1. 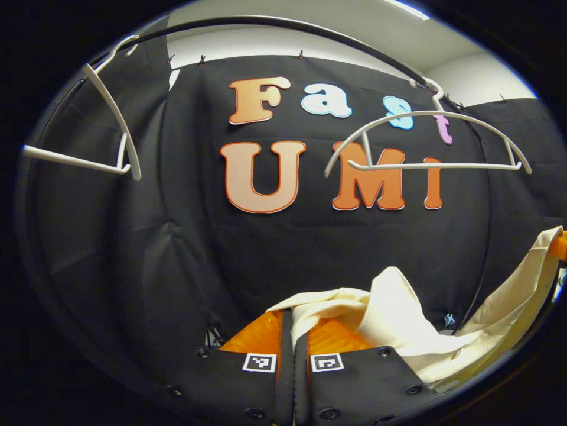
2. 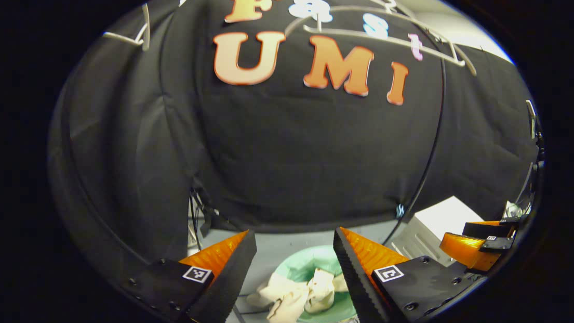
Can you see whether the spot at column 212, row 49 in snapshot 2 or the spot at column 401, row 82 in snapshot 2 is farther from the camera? It would be the spot at column 401, row 82 in snapshot 2.
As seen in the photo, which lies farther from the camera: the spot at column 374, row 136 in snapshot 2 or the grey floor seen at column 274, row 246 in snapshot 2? The grey floor seen at column 274, row 246 in snapshot 2, it's more distant.
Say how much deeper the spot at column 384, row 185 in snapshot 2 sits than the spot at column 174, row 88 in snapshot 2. 16.2 inches farther.
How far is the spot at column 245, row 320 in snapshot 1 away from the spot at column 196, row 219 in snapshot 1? Best guess: 24.5 inches.
